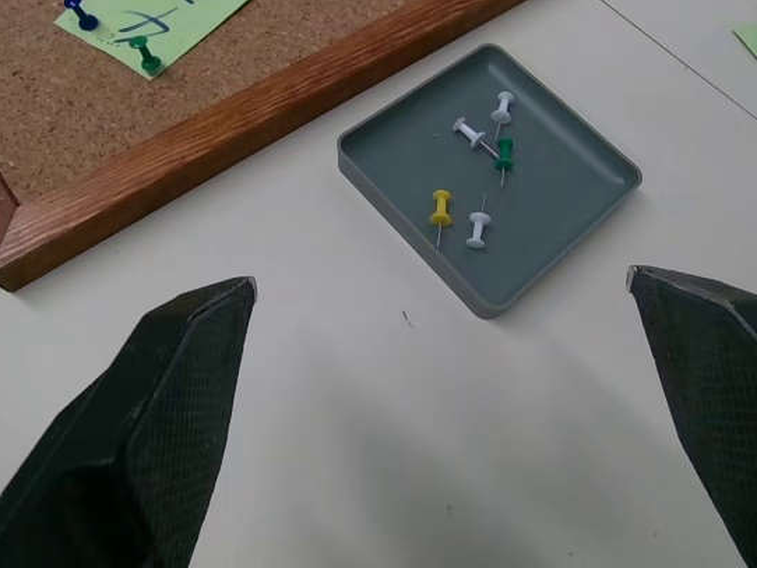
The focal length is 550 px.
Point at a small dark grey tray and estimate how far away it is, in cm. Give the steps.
Location: (569, 180)
Edges: (414, 90), (566, 252)
Span in pixels = sqrt((566 - 414)**2 + (252 - 90)**2) = 222 px
True span ~ 8.9 cm
Distance = focal length * true span / span in pixels = 550 * 8.9 / 222 = 22.0 cm
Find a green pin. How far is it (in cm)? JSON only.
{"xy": [140, 43], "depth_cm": 20.0}
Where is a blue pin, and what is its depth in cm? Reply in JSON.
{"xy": [87, 23], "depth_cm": 21.7}
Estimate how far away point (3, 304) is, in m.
0.181
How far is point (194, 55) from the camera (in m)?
0.220
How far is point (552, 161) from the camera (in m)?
0.227
